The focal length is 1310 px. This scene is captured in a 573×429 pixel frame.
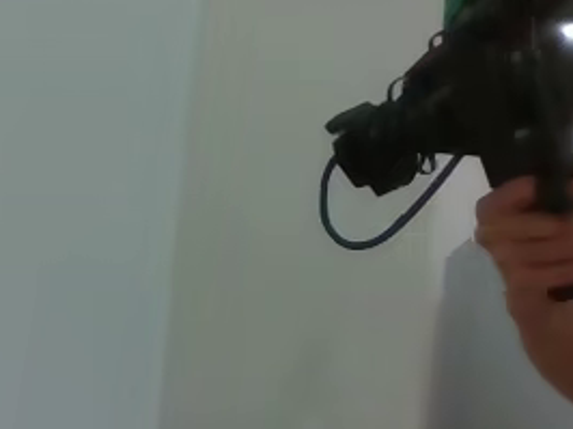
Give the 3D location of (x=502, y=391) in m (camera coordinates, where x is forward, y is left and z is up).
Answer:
(2.757, -0.436, -0.362)

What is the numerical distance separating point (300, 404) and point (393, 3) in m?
0.594

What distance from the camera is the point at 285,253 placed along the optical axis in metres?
1.797

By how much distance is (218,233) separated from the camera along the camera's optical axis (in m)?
1.782

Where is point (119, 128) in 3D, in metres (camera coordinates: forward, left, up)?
(0.820, 0.104, 0.055)

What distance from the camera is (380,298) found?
181.5 centimetres

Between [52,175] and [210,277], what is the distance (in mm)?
965

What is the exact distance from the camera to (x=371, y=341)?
1.797 m

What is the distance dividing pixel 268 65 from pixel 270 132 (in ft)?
0.321

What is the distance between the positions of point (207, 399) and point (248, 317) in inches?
4.94

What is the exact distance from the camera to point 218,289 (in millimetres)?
1760

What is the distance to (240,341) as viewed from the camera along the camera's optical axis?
5.732ft

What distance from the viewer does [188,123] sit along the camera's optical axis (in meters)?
0.829

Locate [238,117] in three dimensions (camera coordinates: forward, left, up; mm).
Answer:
(1833, 67, 135)

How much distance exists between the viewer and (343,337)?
178.8 centimetres

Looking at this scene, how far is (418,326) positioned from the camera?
1821 mm
